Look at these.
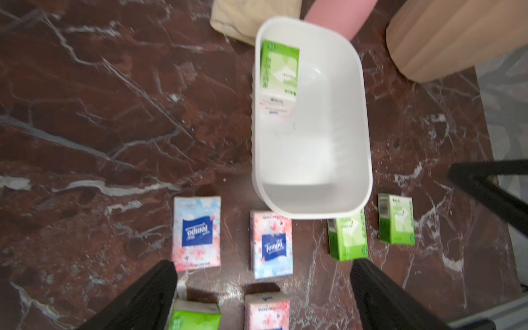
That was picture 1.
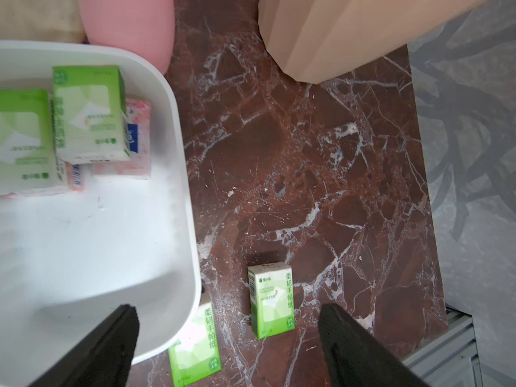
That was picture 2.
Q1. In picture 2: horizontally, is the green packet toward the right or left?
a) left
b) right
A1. a

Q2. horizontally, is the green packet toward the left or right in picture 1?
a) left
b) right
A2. b

